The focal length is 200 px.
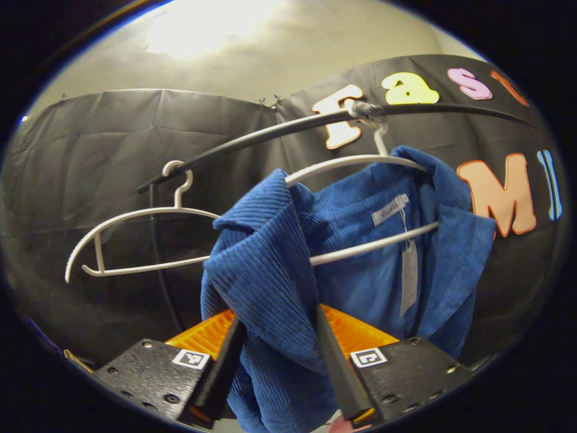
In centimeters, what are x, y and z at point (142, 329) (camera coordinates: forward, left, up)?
(38.5, 48.1, -42.7)

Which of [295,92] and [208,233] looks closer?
[208,233]

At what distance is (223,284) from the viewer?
0.099 meters

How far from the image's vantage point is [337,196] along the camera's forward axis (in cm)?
17.9

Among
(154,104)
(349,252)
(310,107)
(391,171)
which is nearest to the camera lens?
(349,252)

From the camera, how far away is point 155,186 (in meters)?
0.300

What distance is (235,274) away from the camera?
9.9 cm

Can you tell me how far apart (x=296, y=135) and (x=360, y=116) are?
814 millimetres

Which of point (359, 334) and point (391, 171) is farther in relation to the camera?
point (391, 171)

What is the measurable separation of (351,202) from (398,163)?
7.5cm

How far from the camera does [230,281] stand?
3.89 inches

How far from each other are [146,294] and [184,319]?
0.158 meters

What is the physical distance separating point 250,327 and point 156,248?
27.9 centimetres

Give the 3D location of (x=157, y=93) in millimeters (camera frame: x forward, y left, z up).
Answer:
(538, 580, 642)

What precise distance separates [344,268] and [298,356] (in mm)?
94

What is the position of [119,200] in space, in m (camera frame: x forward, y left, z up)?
(0.421, 0.517, 0.060)

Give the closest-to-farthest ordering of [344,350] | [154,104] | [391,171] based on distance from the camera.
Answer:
[344,350] → [391,171] → [154,104]

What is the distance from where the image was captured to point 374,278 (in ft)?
0.502

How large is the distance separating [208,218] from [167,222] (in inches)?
5.79

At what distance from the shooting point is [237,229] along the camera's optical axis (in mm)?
113

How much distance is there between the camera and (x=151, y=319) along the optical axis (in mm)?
422

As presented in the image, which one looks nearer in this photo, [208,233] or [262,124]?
[208,233]

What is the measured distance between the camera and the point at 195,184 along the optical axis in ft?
2.029
